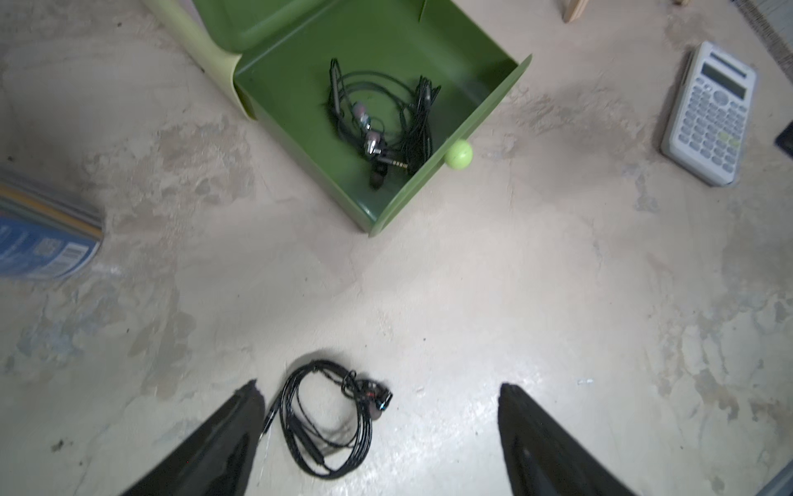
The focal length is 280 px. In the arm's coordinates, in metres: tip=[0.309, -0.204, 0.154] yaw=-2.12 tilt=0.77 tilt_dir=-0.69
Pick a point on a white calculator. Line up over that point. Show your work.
White calculator: at (706, 128)
Where the gripper would land: (361, 358)
Offset right in the image: about 0.377 m
Offset up in the image: about 0.219 m
Image right, in the arm's axes = (cos(yaw), sin(yaw)) = (cos(-2.12), sin(-2.12)) = (-0.522, -0.853)
Image up, in the arm's axes = (-sin(yaw), cos(yaw)) = (0.853, -0.522)
Move = offset right * image right + offset up * image up = 0.377 * (-0.522, -0.853) + 0.219 * (0.853, -0.522) = (-0.010, -0.436) m
New position = tip + move = (0.309, -0.204) + (-0.010, -0.436) = (0.299, -0.640) m
Distance to move = sqrt((-0.010)^2 + (-0.436)^2) = 0.436 m
Lined up before moving (within 0.02 m)? 0.436 >= 0.02, so no
